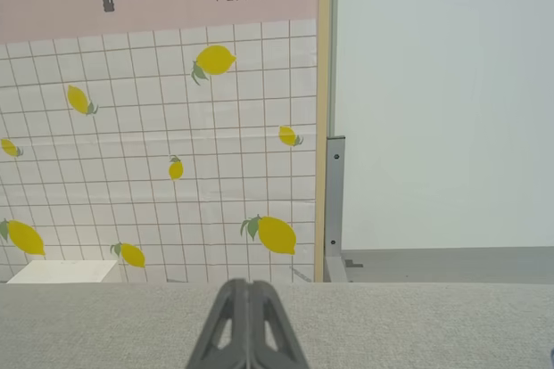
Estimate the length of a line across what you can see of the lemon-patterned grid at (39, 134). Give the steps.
Physical span ≈ 46.9 cm
Endpoints: (35, 41), (45, 258)
Span in the image = √((45 - 35)² + (258 - 41)²) = 217 px
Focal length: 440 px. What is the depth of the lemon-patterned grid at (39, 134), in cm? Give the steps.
Distance = focal length × physical span / span in the image = 440 × 46.9 / 217 = 95.1 cm
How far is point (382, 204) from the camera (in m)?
1.065
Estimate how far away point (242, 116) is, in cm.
84.5
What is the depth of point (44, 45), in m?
0.830
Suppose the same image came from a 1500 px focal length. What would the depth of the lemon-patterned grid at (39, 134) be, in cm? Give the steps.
Distance = focal length × physical span / span in the image = 1500 × 46.9 / 217 = 324.2 cm
